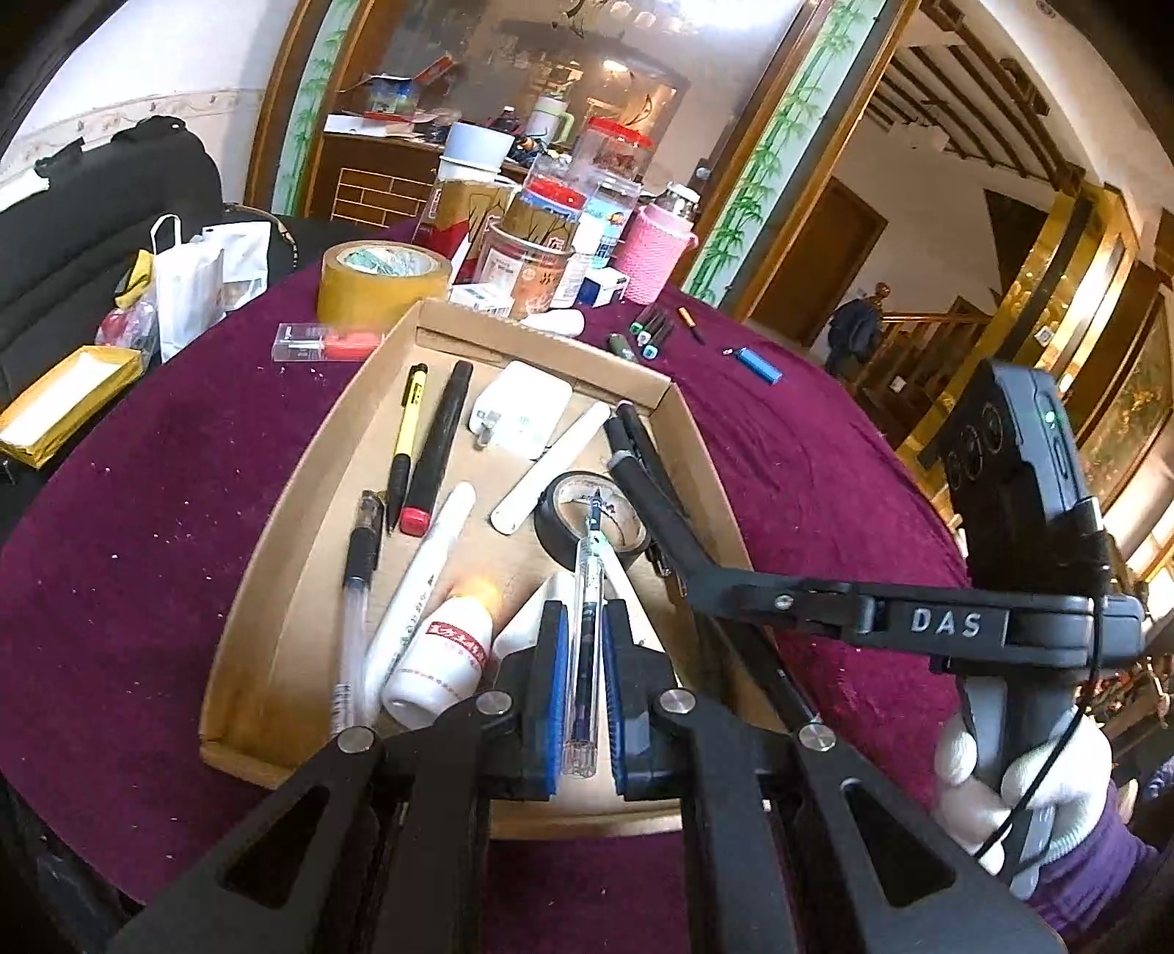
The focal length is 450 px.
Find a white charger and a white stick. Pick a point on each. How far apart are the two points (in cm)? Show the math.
White charger: pixel (522, 411), depth ≈ 25.0 cm
White stick: pixel (551, 470), depth ≈ 24.3 cm
Difference in the image plane ≈ 3.8 cm
Depth difference = 25.0 − 24.3 = 0.7 cm
Total distance = √(difference in the image plane² + depth difference²) = √(3.8² + 0.7²) = 3.9 cm
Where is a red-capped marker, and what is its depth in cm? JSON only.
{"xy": [436, 447], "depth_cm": 22.5}
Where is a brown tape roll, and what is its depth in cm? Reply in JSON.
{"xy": [384, 282], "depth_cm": 27.4}
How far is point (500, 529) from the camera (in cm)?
21.4
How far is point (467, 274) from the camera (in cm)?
39.6
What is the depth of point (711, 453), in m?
0.371
